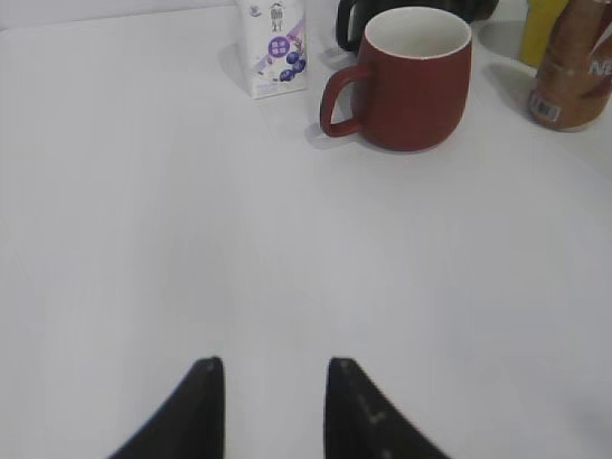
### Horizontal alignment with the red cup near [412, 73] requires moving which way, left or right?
Right.

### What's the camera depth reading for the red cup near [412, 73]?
39.4 cm.

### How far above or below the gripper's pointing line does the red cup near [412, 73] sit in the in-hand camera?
5.1 cm up.

